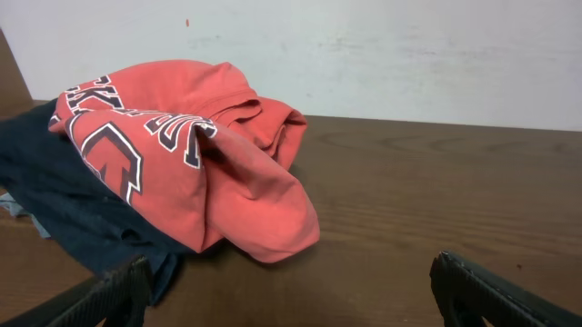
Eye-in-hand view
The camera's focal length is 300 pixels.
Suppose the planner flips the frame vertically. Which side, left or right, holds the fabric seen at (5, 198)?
Left
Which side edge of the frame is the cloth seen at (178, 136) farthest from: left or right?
Right
